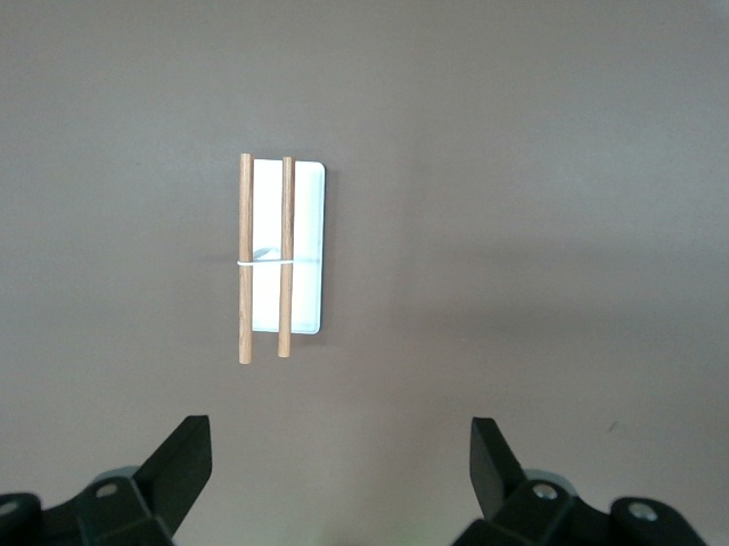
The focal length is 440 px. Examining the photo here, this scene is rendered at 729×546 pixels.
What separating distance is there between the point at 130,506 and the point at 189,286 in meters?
0.565

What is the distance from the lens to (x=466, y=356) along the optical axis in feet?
2.111

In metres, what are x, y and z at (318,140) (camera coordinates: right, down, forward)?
(-0.068, -0.187, 0.599)

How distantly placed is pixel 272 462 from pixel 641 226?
25.18 inches

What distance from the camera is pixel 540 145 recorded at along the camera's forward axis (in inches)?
23.38

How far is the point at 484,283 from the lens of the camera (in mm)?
626

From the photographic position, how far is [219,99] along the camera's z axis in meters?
0.593

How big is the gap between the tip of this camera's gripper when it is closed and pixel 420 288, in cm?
47.4

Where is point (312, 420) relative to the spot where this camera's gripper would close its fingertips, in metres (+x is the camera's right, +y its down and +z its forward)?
(-0.073, 0.153, 0.500)

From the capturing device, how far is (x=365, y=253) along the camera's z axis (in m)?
0.622

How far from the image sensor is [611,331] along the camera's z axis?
24.93 inches

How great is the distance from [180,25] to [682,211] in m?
0.724

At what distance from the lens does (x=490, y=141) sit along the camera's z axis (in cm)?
59.4

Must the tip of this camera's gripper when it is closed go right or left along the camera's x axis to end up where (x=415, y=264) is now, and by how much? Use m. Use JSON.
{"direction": "right", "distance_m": 0.077}

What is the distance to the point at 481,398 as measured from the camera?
0.654 metres

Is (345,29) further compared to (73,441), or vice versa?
(73,441)

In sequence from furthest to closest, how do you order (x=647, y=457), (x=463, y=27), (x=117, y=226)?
1. (x=647, y=457)
2. (x=117, y=226)
3. (x=463, y=27)

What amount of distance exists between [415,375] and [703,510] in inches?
19.52

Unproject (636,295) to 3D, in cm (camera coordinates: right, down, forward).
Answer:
(38.2, 2.5, 62.4)

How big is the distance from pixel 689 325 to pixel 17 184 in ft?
3.203

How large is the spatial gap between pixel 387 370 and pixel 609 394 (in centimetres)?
33.1

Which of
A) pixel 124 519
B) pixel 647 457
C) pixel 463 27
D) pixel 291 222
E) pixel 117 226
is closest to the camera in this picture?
pixel 124 519

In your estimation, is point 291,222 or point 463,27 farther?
point 463,27

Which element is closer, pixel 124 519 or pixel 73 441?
pixel 124 519

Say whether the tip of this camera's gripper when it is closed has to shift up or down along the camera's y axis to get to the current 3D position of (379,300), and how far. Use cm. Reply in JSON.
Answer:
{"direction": "up", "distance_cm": 2.9}

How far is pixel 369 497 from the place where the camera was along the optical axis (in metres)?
0.683

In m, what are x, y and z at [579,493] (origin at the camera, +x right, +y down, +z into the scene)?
(0.326, 0.333, 0.675)
